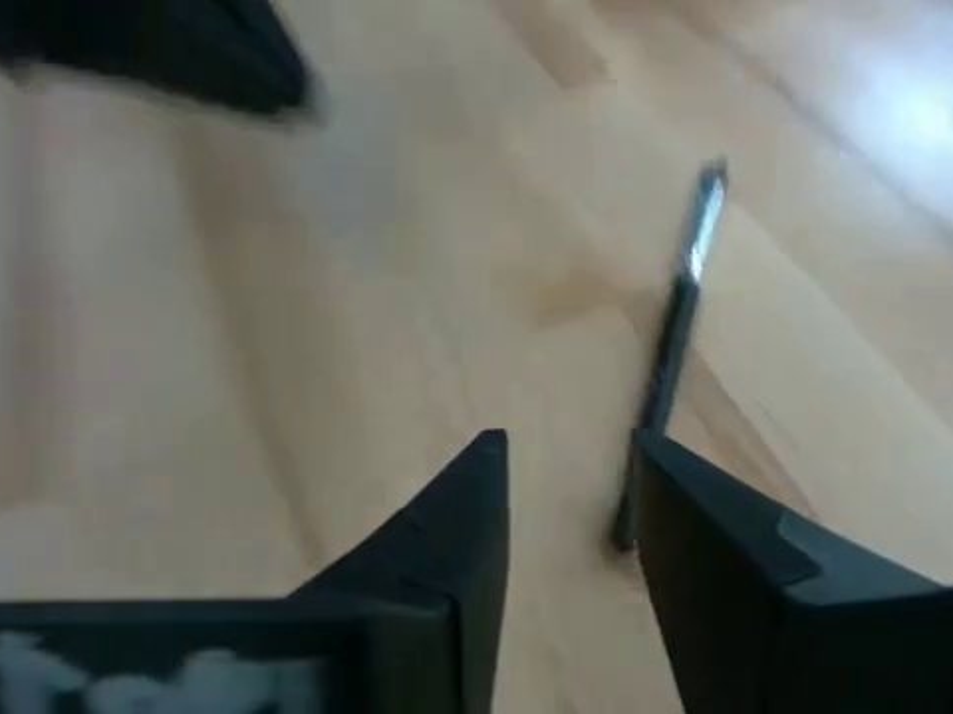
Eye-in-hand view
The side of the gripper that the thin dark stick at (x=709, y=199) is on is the right.
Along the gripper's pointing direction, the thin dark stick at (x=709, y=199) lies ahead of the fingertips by 4.9 in.
